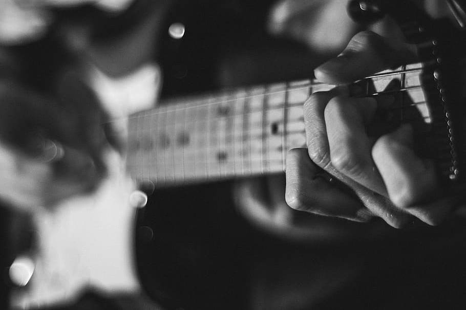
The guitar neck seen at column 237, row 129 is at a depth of 461 millimeters.
